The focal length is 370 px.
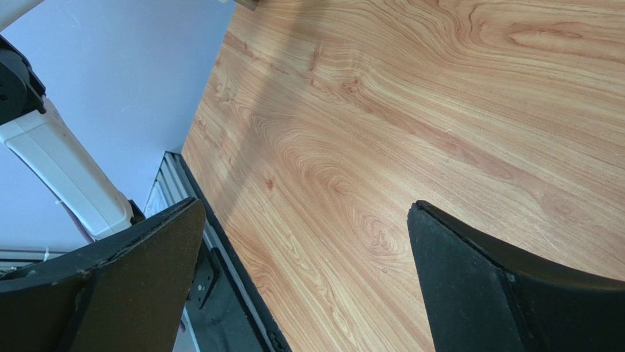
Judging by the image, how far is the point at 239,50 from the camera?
0.638 m

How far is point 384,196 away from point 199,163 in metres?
0.445

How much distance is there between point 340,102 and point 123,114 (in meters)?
0.548

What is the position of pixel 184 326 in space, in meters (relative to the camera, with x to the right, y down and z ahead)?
(-0.207, 0.243, 0.599)

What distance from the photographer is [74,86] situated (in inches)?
26.93

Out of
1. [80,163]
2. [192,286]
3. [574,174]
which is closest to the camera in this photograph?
[574,174]

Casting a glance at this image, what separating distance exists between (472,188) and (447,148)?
40mm

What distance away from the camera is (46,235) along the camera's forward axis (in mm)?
803

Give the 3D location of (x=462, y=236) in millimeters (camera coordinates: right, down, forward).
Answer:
(41, 16, 102)

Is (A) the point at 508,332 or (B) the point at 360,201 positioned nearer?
(A) the point at 508,332

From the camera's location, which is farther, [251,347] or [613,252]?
[251,347]

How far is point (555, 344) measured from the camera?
0.207 feet

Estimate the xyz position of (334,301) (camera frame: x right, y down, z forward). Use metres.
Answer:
(0.021, 0.121, 0.365)

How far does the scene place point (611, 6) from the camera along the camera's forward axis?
22.9cm

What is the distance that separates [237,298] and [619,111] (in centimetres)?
44.3

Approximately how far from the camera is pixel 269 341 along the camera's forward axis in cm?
44.7

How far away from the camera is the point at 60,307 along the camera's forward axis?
0.065 m

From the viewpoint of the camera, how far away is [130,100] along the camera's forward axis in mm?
743

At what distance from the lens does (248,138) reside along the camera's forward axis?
55.9cm

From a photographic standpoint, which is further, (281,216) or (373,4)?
(281,216)

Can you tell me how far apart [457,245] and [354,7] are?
38.2cm

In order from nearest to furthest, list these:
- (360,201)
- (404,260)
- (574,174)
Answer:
(574,174) → (404,260) → (360,201)

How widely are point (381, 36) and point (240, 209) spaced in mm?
307
